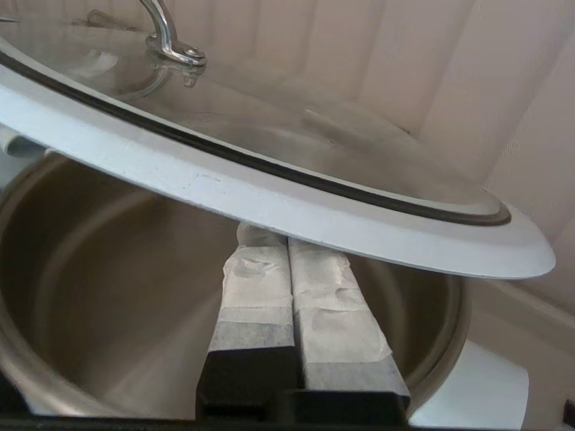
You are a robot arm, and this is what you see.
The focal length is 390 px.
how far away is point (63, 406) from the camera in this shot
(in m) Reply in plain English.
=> 0.154 m.
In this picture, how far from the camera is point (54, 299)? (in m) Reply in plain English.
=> Roughly 0.275 m.
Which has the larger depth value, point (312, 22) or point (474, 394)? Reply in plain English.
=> Point (312, 22) is deeper.
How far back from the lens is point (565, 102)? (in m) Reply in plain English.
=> Around 0.328 m.
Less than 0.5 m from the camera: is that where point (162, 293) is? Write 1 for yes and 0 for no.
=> 1
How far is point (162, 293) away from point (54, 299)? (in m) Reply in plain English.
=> Around 0.087 m, point to point.
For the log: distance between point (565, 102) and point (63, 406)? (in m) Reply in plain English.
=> It comes to 0.400 m.
